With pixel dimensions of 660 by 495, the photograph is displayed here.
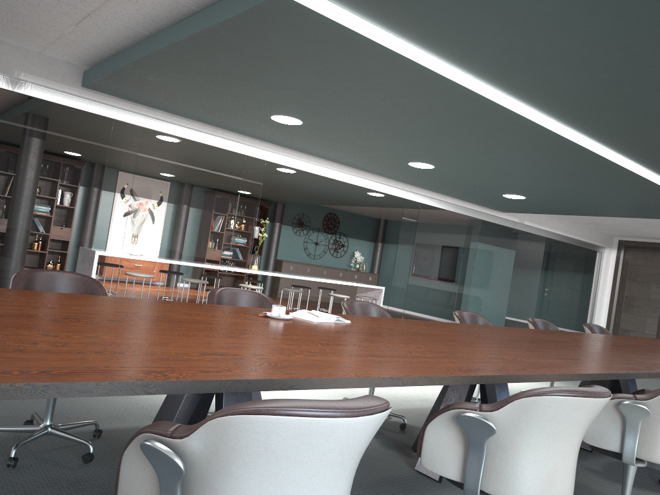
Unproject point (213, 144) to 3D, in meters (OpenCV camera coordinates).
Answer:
(-1.07, -0.95, 5.27)

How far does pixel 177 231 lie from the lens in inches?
202

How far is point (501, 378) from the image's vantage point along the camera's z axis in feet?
6.59

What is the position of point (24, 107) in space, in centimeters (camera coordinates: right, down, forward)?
(-229, -105, 429)

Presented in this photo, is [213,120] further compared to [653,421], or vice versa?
[213,120]

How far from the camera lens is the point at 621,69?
250cm

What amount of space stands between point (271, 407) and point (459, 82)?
2.39m

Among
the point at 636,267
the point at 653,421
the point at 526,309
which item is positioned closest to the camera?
the point at 653,421

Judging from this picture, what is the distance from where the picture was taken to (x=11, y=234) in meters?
4.30

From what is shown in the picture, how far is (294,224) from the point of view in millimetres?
13113

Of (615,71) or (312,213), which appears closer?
(615,71)

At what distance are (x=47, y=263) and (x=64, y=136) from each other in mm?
999

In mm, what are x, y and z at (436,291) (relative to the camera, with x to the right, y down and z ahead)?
(1391, 576, 7454)

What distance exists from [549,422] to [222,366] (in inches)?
36.8

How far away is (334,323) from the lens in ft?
9.14

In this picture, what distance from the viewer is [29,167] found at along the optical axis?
171 inches

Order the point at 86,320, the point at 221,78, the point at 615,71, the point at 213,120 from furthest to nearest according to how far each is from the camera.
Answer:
the point at 213,120, the point at 221,78, the point at 615,71, the point at 86,320

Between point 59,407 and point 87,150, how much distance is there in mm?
2293

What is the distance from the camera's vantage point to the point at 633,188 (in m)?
5.00

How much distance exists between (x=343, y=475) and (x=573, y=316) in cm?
961

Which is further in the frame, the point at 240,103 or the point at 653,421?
the point at 240,103

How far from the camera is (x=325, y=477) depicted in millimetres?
1076

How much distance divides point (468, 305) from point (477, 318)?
3238 mm
